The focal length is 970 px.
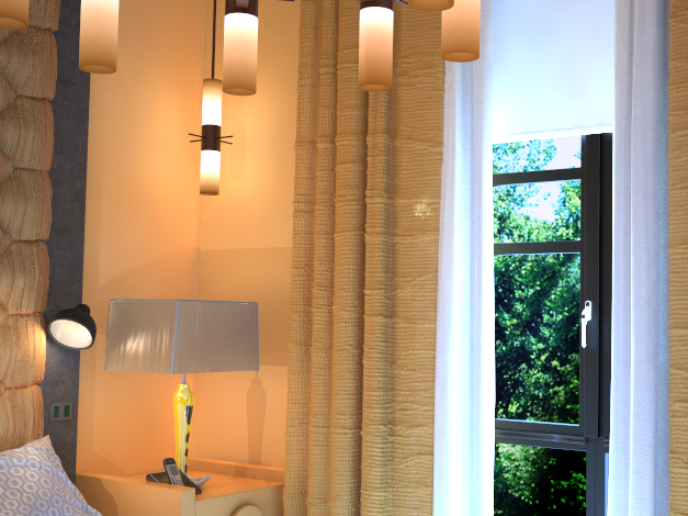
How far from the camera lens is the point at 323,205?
13.5 ft

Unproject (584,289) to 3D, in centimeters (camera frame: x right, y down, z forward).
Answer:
(97, 13, 387)

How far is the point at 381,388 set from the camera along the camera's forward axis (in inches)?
154

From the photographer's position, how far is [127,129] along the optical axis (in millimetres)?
4565

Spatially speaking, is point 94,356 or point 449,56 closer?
point 449,56

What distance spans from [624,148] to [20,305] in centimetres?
244

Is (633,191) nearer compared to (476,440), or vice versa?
(633,191)

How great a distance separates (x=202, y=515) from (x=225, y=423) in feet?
2.65

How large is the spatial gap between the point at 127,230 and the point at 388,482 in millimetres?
1683

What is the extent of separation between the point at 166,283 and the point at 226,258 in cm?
31

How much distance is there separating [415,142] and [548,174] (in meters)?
0.58

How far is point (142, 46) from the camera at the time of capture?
183 inches

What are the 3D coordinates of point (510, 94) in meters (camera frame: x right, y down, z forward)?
(0.71, -0.69, 4.10)

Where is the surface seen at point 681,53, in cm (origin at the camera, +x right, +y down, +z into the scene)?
(116, -71, 327)

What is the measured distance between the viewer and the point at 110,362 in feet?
13.6

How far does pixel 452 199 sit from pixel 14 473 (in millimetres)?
1944

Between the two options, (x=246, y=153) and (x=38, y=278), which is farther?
(x=246, y=153)

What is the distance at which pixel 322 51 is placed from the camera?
4192mm

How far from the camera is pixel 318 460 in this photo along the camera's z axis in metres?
4.05

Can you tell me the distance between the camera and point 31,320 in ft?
13.3

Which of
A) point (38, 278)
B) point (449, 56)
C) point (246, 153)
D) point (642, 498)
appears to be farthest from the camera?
point (246, 153)

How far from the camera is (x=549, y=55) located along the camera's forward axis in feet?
13.1

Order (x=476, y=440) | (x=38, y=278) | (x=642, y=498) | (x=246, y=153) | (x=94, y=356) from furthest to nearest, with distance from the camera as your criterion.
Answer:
(x=246, y=153)
(x=94, y=356)
(x=38, y=278)
(x=476, y=440)
(x=642, y=498)
